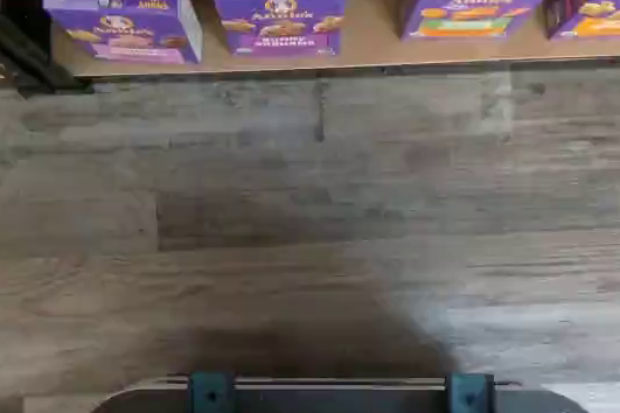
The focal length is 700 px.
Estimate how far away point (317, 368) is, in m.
0.985
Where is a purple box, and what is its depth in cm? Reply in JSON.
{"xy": [264, 21], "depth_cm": 84.6}
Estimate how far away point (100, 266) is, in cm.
99.5
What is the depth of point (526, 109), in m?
0.973
